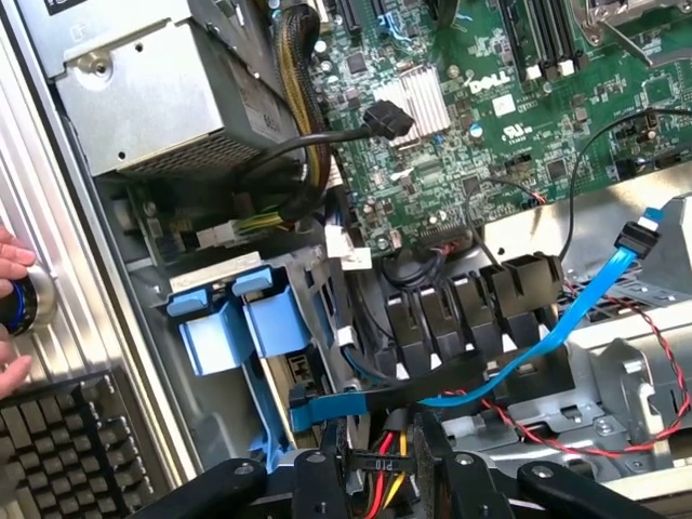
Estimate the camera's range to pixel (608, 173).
0.292 metres
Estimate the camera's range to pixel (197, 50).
0.167 metres
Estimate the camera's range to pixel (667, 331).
0.223 metres
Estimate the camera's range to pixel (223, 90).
0.183 metres
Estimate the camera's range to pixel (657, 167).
0.285 metres
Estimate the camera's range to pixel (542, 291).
0.235 metres
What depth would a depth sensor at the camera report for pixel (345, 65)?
0.301 metres
